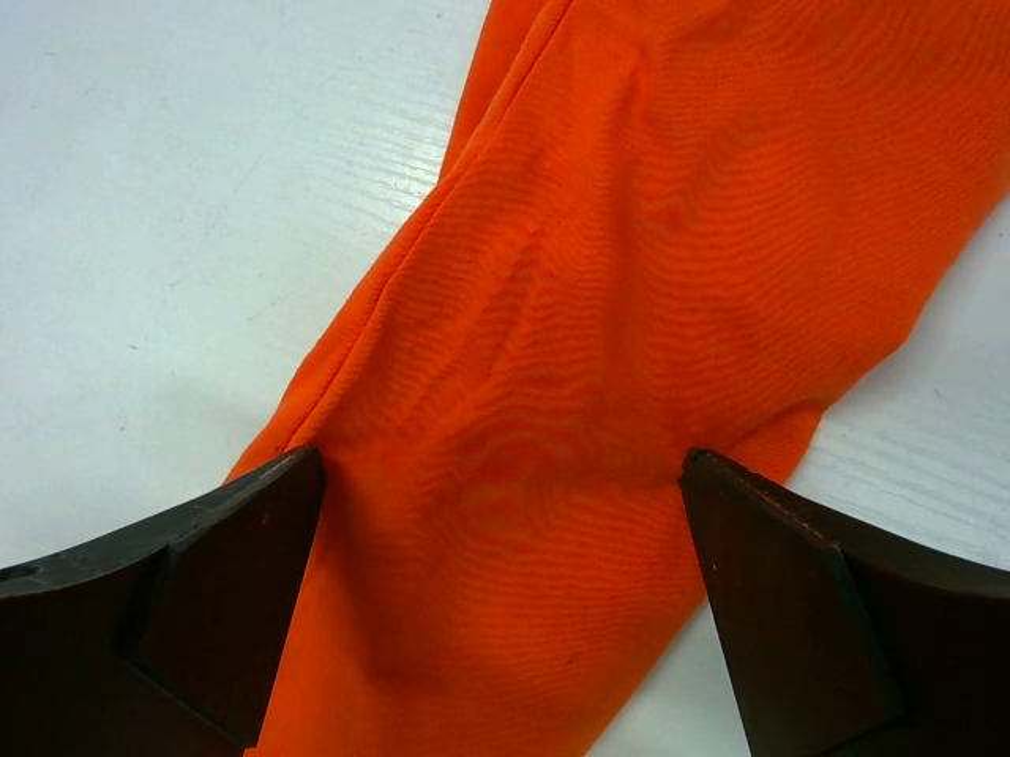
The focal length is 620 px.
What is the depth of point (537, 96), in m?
0.153
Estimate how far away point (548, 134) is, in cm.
15.3
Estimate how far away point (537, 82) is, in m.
0.154
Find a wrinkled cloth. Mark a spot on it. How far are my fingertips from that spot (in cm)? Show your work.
Where the fingertips would meet: pixel (499, 463), depth ≈ 14.9 cm
Wrinkled cloth: pixel (632, 316), depth ≈ 14.6 cm
Ahead = object depth − fingertip depth = 14.6 − 14.9 = -0.3 cm
Right of the fingertips ≈ 3.1 cm
Down from the fingertips ≈ -3.5 cm
Straight-line distance = √(ahead² + right² + down²) = √((-0.3)² + 3.1² + (-3.5)²) = 4.7 cm
